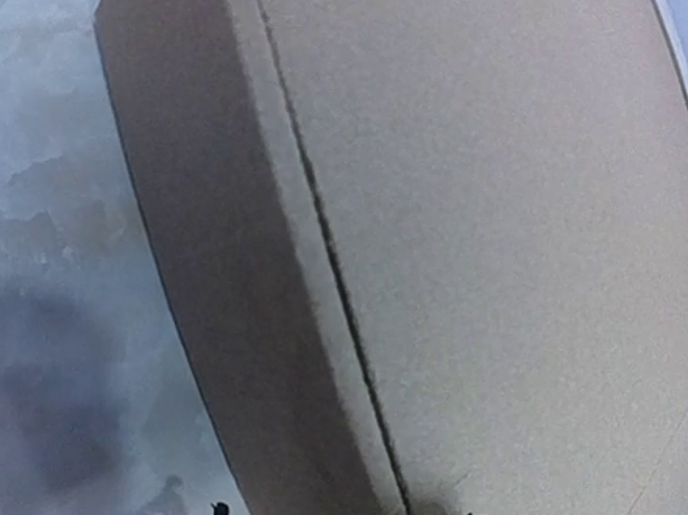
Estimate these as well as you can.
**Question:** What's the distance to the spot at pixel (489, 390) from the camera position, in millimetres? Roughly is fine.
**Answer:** Approximately 100 mm

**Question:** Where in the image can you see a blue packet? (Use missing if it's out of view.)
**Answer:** missing

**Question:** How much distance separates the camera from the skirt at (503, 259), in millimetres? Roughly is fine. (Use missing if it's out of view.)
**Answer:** missing

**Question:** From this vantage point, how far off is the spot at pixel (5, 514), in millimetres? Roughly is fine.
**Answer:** Approximately 95 mm

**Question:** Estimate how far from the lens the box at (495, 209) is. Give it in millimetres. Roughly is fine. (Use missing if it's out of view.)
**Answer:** Approximately 109 mm

